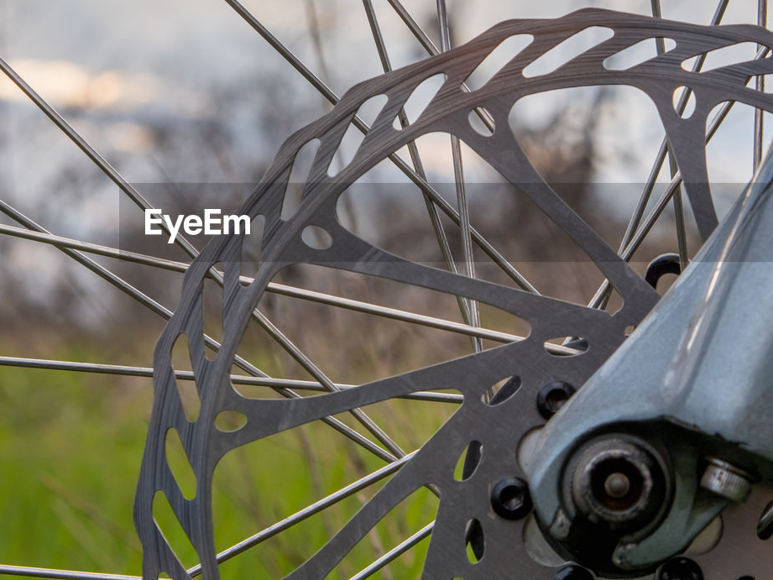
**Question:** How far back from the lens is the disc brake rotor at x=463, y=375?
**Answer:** ~245 millimeters

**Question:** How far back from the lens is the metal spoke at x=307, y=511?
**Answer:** ~267 millimeters

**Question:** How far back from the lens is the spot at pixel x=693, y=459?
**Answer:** ~229 millimeters

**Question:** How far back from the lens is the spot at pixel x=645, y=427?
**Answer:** ~229 millimeters

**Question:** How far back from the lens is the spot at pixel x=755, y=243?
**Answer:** ~227 millimeters

